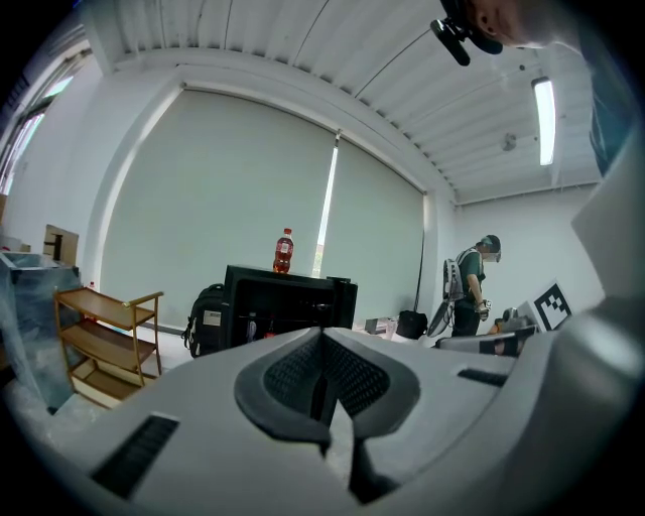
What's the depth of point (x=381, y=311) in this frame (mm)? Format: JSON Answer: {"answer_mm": 1730}
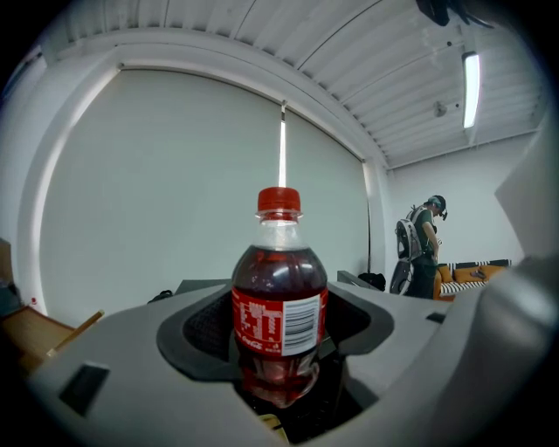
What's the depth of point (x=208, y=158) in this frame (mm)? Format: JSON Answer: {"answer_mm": 767}
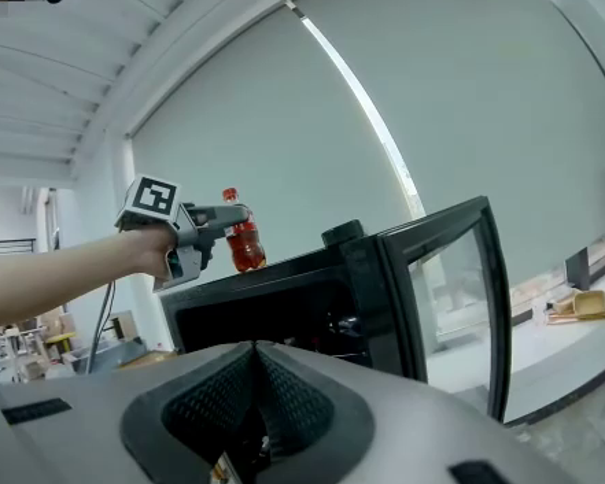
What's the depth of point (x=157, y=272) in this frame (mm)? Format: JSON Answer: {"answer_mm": 232}
